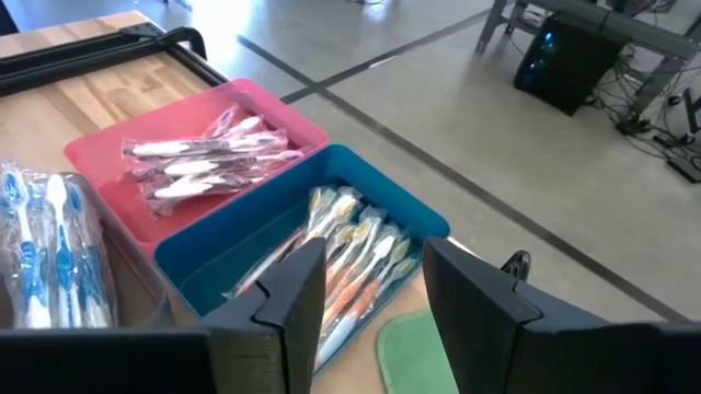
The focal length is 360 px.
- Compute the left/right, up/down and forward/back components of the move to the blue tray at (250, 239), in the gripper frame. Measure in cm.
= 12.8 left, 14.1 down, 28.0 forward
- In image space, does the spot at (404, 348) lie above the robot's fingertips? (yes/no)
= no
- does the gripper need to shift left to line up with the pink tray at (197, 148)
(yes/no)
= yes
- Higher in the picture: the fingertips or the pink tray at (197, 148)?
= the pink tray at (197, 148)
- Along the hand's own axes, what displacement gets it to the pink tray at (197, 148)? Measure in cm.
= 20.0 left, 4.6 down, 34.0 forward
